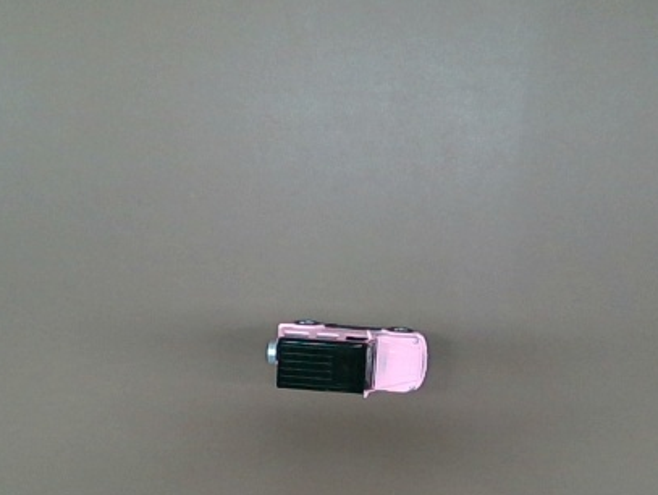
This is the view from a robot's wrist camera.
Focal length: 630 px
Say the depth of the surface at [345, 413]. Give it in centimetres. 54.7
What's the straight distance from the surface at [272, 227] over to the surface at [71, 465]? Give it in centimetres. 29.2
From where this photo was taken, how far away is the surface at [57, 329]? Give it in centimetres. 56.6
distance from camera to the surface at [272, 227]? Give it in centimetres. 54.3
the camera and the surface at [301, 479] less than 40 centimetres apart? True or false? false
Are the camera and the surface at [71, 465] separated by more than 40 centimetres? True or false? true
